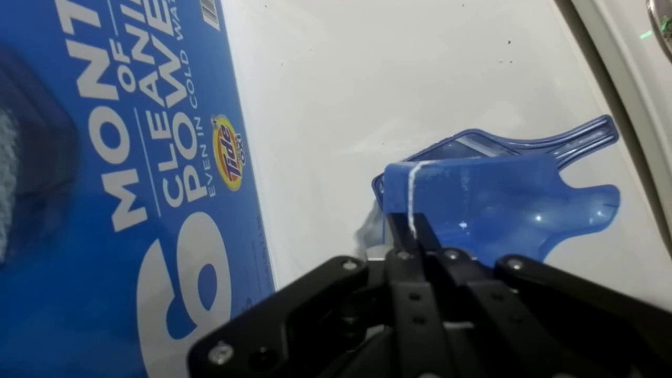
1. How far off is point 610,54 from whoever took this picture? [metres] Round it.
0.28 m.
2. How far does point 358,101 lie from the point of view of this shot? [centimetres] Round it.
28 cm.
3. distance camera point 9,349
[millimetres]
94 mm.
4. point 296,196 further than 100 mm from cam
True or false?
True.
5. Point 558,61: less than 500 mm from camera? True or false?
True.
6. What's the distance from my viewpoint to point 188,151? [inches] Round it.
8 in.
